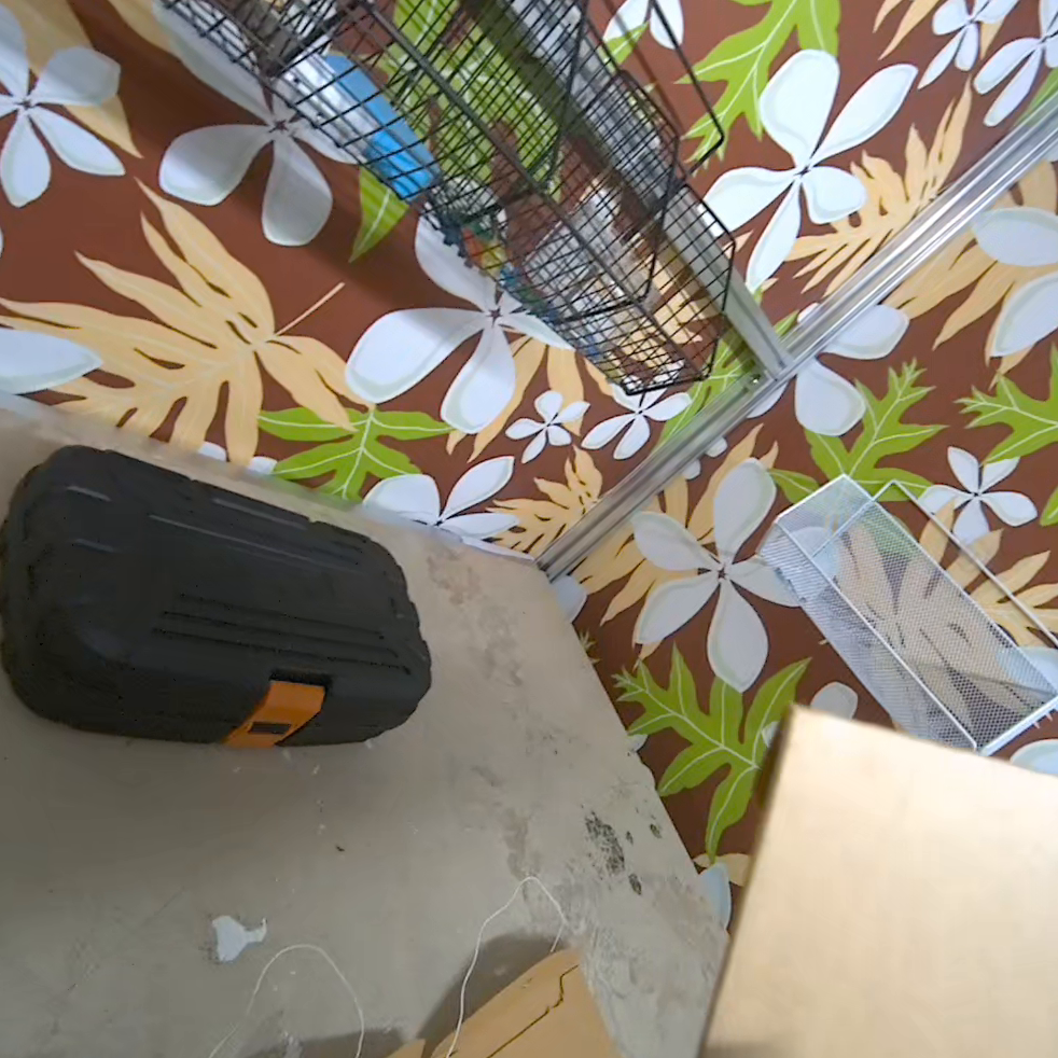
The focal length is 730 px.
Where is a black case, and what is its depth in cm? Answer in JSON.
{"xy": [212, 607], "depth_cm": 38.1}
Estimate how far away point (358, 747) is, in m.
0.498
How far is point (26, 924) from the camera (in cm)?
29.5
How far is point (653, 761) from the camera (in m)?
0.887
